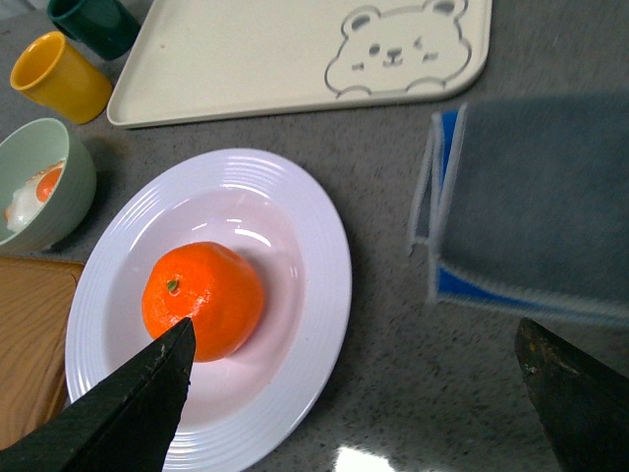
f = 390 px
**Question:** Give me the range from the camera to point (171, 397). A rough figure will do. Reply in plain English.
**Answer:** The depth is 0.09 m.

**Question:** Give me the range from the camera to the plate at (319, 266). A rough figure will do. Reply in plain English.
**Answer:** The depth is 0.23 m.

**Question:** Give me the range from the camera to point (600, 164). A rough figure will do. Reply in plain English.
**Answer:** The depth is 0.21 m.

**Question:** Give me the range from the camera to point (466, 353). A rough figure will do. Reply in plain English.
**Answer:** The depth is 0.21 m.

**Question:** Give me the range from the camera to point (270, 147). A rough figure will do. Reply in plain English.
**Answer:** The depth is 0.33 m.

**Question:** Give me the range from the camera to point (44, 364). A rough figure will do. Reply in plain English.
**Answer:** The depth is 0.31 m.

